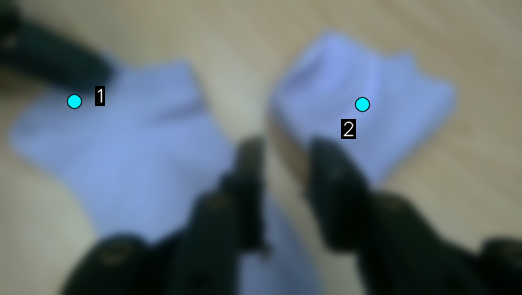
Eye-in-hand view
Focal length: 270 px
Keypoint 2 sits 0.16 m from the camera.
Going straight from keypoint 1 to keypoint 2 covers 0.17 m.
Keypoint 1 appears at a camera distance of 0.15 m.
